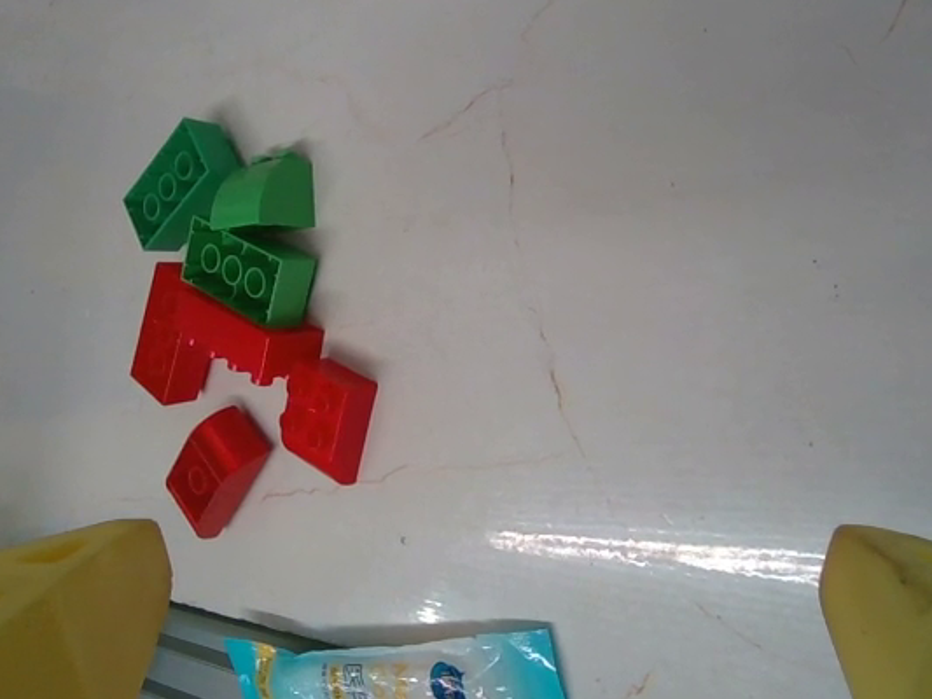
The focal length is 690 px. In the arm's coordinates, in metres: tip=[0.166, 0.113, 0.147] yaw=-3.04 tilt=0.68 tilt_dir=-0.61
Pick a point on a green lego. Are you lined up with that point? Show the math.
Green lego: at (270, 193)
Spot straight below the gripper: (729, 403)
Error right in the image ≈ -0.179 m
Error up in the image ≈ 0.074 m
Image right, in the arm's axes = (cos(yaw), sin(yaw)) = (cos(-3.04), sin(-3.04)) = (-0.995, -0.101)
Image up, in the arm's axes = (-sin(yaw), cos(yaw)) = (0.101, -0.995)
Move = error right * image right + error up * image up = -0.179 * (-0.995, -0.101) + 0.074 * (0.101, -0.995) = (0.186, -0.056) m
Target = tip + move = (0.166, 0.113) + (0.186, -0.056) = (0.352, 0.057) m
Length of the move = sqrt(0.186^2 + (-0.056)^2) = 0.194 m
Lined up (within 0.02 m)? 0.194 >= 0.02, so no
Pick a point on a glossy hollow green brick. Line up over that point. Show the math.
Glossy hollow green brick: at (177, 189)
Spot straight below the gripper: (729, 403)
Error right in the image ≈ -0.246 m
Error up in the image ≈ 0.079 m
Image right, in the arm's axes = (cos(yaw), sin(yaw)) = (cos(-3.04), sin(-3.04)) = (-0.995, -0.101)
Image up, in the arm's axes = (-sin(yaw), cos(yaw)) = (0.101, -0.995)
Move = error right * image right + error up * image up = -0.246 * (-0.995, -0.101) + 0.079 * (0.101, -0.995) = (0.253, -0.054) m
Target = tip + move = (0.166, 0.113) + (0.253, -0.054) = (0.419, 0.059) m
Length of the move = sqrt(0.253^2 + (-0.054)^2) = 0.259 m
Lined up already (within 0.02 m)? 0.259 >= 0.02, so no
